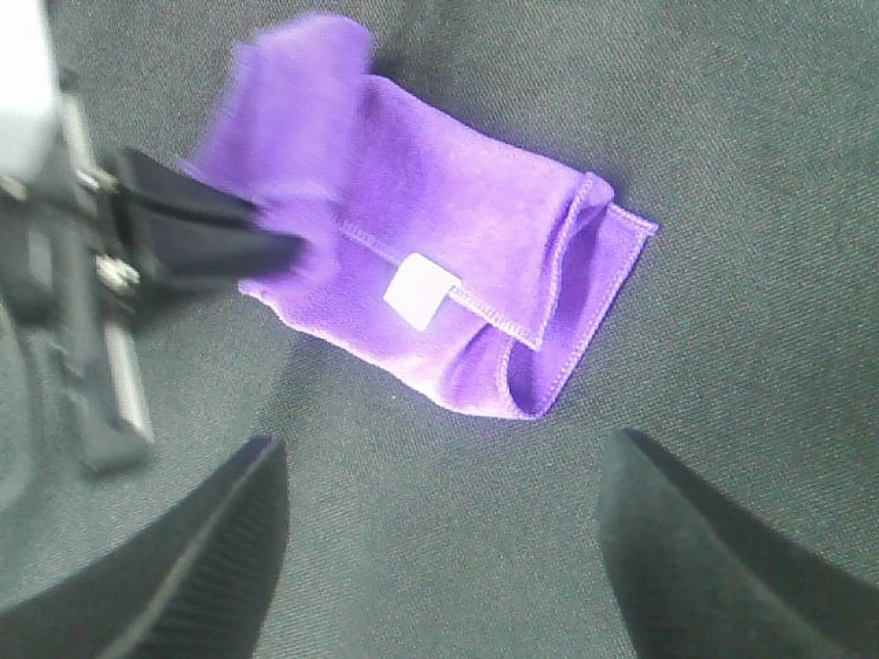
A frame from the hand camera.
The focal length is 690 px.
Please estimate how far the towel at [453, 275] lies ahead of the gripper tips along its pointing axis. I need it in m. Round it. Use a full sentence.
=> The fingertips would draw level with the towel after a forward move of 0.18 m.
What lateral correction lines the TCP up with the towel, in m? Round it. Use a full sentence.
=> I need to move sideways to line up with the towel, and the move is 0.01 m right.
